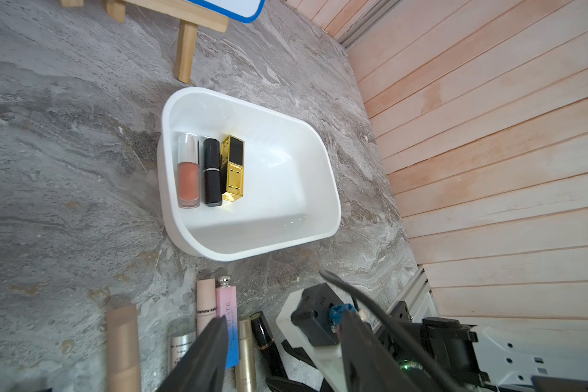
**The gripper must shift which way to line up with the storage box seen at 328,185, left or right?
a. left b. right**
b.

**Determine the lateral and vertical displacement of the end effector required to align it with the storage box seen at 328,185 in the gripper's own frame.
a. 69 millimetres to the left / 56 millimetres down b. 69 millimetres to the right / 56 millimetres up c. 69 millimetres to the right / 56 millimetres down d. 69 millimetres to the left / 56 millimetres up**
c.

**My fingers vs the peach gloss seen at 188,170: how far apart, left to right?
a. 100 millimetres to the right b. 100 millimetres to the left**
b.

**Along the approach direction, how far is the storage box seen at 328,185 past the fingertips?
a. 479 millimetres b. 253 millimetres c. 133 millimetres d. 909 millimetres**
b.

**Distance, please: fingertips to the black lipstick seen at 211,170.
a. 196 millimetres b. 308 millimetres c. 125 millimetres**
a.

